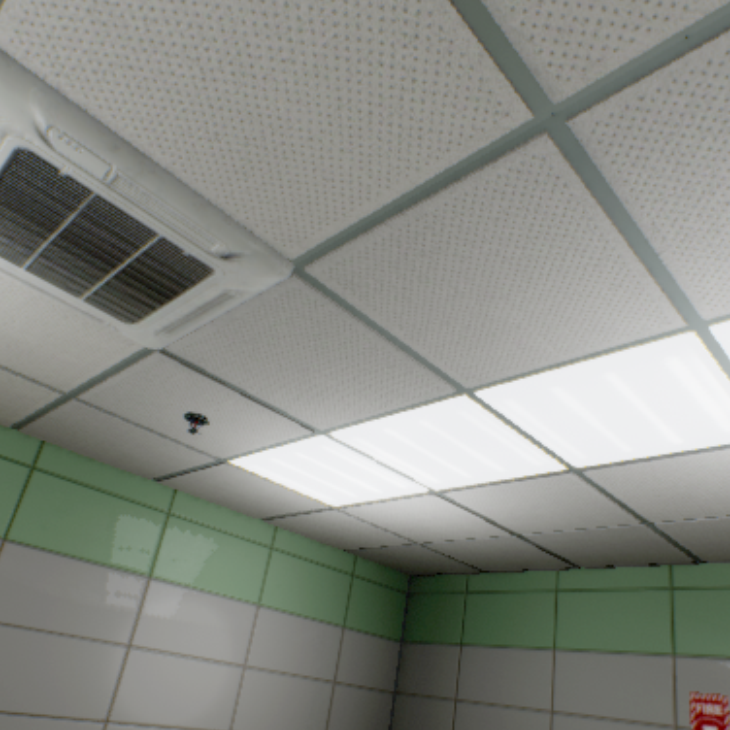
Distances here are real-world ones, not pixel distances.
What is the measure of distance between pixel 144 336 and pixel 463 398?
141 centimetres

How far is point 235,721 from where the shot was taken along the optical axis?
4.67 m

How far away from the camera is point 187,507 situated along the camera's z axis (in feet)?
16.2

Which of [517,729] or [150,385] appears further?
[517,729]

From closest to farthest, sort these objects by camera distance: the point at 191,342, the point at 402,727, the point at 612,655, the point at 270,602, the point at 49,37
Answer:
the point at 49,37, the point at 191,342, the point at 612,655, the point at 270,602, the point at 402,727

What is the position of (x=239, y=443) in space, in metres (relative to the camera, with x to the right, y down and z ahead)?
(-0.75, 0.50, 3.79)

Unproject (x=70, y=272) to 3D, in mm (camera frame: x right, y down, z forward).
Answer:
(-1062, -313, 2400)

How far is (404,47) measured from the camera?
1.49 m

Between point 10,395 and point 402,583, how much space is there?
4.18 meters

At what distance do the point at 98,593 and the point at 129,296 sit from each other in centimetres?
278

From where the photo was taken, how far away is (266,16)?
149cm

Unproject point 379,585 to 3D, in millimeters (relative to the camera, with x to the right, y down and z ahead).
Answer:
(154, 2276, 6109)

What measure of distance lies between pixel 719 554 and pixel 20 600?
4772mm

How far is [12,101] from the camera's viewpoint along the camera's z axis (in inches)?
70.0

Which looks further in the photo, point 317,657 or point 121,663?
point 317,657

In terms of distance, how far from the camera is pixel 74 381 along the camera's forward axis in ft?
11.1

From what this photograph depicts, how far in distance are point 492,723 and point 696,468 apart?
330 cm

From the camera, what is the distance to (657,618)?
448 centimetres

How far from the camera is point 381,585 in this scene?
6126mm

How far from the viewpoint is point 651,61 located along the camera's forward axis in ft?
4.64

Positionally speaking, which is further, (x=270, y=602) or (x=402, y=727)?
(x=402, y=727)

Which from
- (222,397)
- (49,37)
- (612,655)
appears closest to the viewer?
(49,37)

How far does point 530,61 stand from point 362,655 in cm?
551
